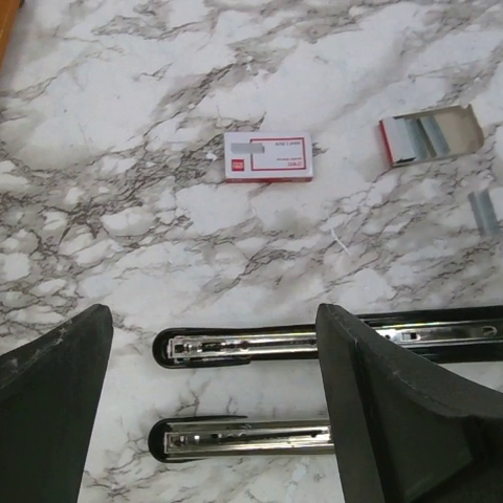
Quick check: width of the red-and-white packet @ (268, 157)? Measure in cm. 4.0 centimetres
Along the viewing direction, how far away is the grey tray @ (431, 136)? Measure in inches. 14.4 inches
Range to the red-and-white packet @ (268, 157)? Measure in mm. 352 millimetres
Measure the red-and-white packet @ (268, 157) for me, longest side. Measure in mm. 67 millimetres
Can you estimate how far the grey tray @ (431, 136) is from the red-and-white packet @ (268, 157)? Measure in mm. 135 millimetres
